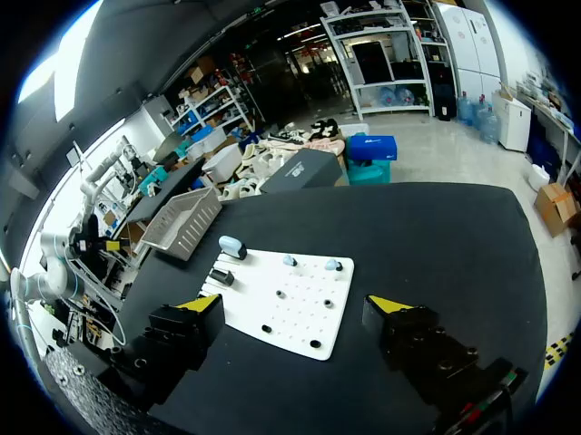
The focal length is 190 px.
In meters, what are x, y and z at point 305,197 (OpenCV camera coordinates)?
(0.026, -0.072, 0.448)

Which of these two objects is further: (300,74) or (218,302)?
(300,74)

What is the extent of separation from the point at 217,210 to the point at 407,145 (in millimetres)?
2026

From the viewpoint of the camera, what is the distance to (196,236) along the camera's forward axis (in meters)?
0.509

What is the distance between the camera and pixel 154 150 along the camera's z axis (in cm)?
343.1

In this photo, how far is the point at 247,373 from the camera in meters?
0.224

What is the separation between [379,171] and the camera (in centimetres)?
109.0

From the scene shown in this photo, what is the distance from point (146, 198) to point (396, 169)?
256.9 centimetres

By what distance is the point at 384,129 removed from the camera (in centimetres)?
208.9

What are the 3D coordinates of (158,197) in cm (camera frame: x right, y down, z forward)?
(-114.8, -25.8, 130.8)

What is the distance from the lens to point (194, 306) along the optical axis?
80mm

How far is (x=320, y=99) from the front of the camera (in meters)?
3.383

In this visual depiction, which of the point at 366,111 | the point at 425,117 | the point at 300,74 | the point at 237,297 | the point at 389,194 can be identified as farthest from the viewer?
the point at 300,74

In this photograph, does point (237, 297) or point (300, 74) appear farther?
point (300, 74)

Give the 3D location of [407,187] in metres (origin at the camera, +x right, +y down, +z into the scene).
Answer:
(0.233, -0.084, 0.341)

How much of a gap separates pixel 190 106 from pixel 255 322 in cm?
447.4

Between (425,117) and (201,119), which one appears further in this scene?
(201,119)

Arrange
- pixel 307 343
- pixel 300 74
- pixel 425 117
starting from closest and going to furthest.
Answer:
1. pixel 307 343
2. pixel 425 117
3. pixel 300 74

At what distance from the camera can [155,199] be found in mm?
1302

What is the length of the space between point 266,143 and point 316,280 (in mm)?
1138

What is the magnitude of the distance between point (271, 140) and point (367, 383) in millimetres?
1298

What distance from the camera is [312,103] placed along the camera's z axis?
3.508 m

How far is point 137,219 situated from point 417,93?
12.275ft
